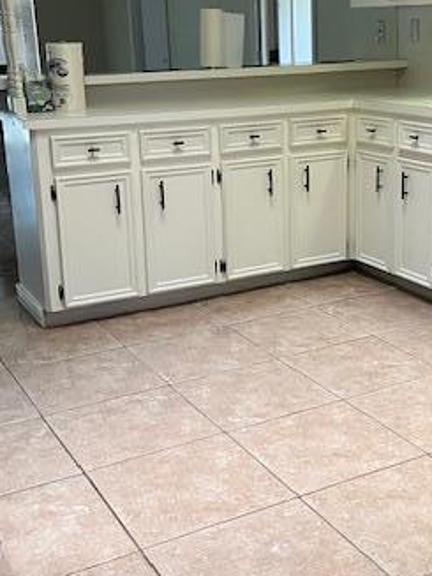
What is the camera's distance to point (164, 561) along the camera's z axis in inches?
85.6

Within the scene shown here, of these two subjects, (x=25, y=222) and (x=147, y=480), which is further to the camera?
(x=25, y=222)

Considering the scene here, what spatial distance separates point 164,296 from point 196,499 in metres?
1.67

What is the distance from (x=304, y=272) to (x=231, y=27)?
1294 millimetres

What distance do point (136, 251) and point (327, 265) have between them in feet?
3.45

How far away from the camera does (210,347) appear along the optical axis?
3522 millimetres

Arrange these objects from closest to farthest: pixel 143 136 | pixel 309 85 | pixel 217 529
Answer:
pixel 217 529
pixel 143 136
pixel 309 85

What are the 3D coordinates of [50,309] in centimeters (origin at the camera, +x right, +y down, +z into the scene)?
(-71, 9, 378)

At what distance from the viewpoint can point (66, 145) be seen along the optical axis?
3579 millimetres

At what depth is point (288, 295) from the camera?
4.12 m

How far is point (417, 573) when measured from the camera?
80.8 inches

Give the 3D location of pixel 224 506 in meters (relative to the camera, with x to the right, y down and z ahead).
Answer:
(0.03, 0.60, 2.39)

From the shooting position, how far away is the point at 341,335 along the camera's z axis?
3.58 meters

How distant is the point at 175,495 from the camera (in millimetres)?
2458

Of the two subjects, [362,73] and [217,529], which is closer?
[217,529]

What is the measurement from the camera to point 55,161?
358 centimetres

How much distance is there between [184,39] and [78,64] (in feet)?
2.58

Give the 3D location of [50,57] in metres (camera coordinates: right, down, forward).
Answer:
(-0.73, -1.02, 3.83)

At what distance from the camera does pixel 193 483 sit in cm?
251

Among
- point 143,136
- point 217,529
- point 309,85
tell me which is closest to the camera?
point 217,529

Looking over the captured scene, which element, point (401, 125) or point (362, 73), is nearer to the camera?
point (401, 125)

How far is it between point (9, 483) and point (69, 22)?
2.76m

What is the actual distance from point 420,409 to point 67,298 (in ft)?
5.41
